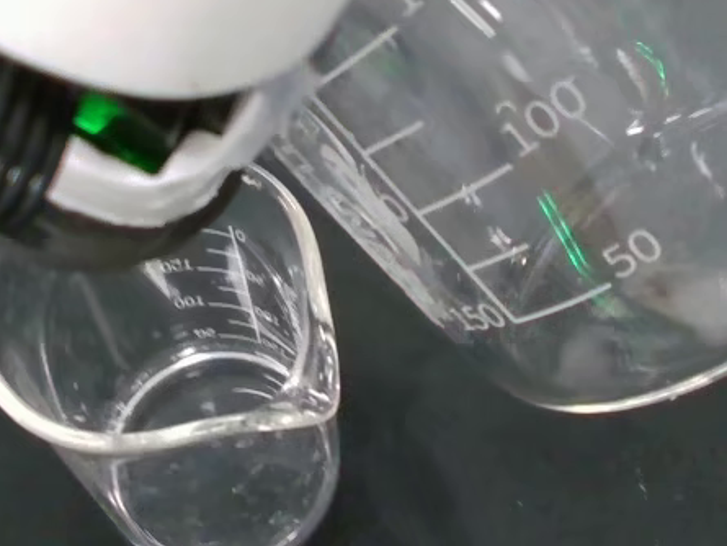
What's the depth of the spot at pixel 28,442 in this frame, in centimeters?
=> Looks like 27.6 centimeters.
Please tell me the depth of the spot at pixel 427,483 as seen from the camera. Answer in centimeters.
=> Estimated at 26.8 centimeters.
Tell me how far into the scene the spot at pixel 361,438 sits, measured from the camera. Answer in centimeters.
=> About 27.6 centimeters.
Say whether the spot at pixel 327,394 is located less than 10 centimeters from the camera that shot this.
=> no
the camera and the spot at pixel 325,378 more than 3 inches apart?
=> yes
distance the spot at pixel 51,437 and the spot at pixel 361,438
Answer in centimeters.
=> roughly 12.0 centimeters
